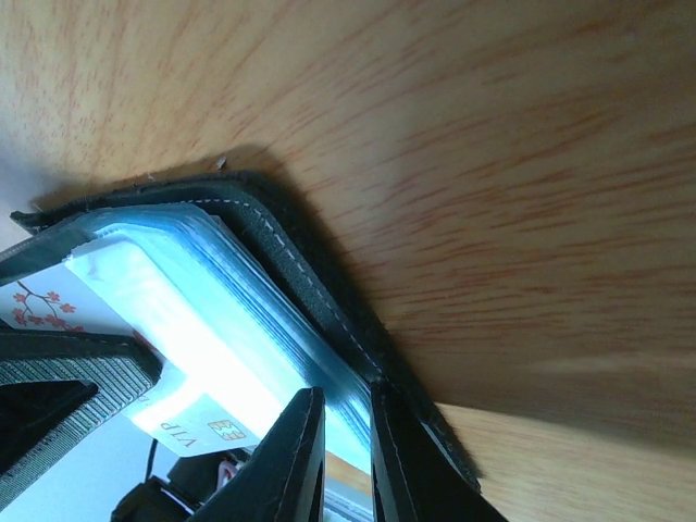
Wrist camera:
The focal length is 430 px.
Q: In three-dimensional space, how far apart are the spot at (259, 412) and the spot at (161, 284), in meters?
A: 0.050 meters
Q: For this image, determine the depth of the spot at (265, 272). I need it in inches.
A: 3.0 inches
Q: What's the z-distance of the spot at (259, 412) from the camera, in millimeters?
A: 124 millimeters
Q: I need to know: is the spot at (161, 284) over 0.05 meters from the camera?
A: yep
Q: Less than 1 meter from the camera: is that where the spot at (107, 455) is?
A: yep
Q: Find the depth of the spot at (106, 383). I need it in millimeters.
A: 115 millimeters
